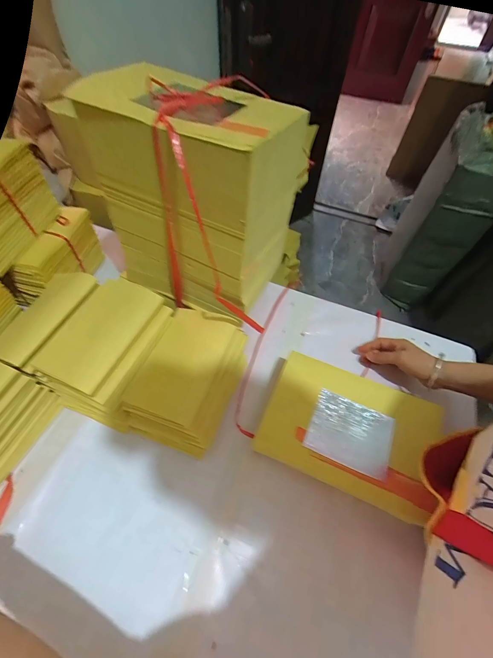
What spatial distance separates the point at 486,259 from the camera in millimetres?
1347

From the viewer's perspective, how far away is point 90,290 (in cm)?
46.0

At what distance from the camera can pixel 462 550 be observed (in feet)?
0.655

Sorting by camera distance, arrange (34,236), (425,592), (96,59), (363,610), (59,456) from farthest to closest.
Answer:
(96,59) > (34,236) > (59,456) > (363,610) > (425,592)

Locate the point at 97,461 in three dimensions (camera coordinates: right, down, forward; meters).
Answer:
(-0.217, 0.193, 0.420)

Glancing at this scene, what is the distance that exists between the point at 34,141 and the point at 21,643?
923mm

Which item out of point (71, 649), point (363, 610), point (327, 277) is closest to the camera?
point (71, 649)

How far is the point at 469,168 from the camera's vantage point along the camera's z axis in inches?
42.84

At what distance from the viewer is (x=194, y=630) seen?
323mm

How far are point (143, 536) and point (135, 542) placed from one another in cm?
1.0

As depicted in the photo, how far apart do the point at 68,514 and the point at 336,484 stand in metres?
0.355

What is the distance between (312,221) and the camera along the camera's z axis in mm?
2418

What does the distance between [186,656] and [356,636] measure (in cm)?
19.2

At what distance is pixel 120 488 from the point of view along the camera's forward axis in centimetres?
40.5

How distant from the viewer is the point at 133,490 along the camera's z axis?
1.325 feet

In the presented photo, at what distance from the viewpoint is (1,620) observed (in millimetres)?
231

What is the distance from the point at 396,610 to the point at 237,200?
0.515m

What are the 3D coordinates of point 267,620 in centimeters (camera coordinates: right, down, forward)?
(2.5, 34.3, 34.0)

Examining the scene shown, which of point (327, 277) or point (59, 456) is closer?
point (59, 456)

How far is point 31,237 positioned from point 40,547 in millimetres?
448

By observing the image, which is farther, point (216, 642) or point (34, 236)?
point (34, 236)

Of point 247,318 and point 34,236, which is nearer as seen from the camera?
point 247,318

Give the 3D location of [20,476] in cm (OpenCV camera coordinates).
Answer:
(-31.7, 20.6, 40.5)
